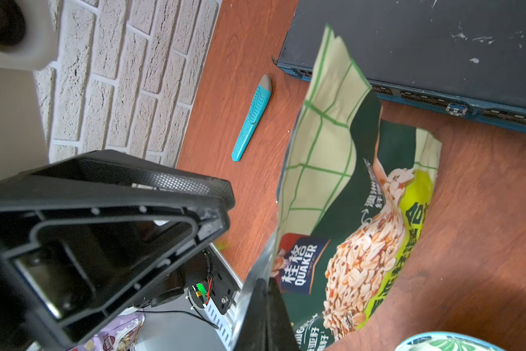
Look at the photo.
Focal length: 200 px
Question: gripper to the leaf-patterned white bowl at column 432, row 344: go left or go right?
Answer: Pretty sure it's right.

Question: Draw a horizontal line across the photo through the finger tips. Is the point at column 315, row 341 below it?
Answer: Yes.

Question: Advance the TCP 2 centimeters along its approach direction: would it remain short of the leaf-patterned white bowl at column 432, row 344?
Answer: Yes.

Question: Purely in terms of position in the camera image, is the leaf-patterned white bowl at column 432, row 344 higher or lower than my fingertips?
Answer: In the camera image, the leaf-patterned white bowl at column 432, row 344 appears lower than the fingertips.

